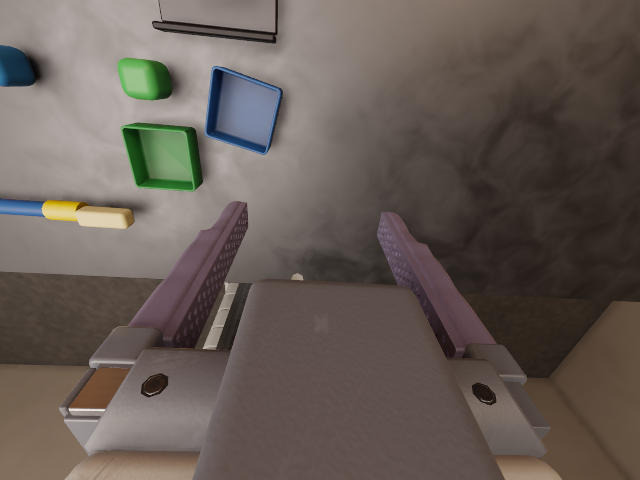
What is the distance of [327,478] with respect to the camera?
25 mm

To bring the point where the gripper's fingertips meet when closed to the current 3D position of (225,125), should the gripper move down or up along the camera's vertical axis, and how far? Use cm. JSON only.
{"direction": "up", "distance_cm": 12.1}

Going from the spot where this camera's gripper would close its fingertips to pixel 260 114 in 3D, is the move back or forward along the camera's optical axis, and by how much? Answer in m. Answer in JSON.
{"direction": "forward", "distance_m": 0.144}

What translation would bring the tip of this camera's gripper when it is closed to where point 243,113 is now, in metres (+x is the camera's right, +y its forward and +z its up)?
(-0.085, 0.143, 0.132)

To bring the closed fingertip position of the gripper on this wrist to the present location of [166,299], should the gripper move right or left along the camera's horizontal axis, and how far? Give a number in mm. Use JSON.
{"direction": "left", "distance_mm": 45}

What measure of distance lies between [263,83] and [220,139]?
7.5 centimetres

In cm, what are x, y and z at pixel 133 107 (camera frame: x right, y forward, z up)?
(-21.2, 30.8, 15.0)

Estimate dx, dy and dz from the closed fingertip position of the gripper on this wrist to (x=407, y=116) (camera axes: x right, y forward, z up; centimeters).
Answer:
(10.7, 15.3, 13.3)

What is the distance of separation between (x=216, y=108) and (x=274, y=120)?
7.2cm

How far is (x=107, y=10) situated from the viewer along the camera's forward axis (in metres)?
0.265

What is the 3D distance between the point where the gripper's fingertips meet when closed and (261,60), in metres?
0.223

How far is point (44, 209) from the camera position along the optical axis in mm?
341

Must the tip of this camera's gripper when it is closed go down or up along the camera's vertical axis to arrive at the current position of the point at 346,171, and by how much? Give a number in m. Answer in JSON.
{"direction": "up", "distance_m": 0.076}

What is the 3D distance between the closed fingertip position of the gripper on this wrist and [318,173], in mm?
199

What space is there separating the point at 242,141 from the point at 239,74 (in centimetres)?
7.1

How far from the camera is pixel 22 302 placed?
1411 mm

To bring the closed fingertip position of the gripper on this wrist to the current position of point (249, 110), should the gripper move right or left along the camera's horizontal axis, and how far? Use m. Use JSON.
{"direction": "left", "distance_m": 0.077}

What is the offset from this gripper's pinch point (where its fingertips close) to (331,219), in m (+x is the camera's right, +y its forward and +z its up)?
(0.020, 0.219, 0.016)

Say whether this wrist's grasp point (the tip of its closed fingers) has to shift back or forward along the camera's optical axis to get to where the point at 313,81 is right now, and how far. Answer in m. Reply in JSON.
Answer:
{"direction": "forward", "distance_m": 0.132}

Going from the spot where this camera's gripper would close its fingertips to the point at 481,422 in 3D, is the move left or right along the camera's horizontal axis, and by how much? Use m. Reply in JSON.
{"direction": "right", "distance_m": 0.035}
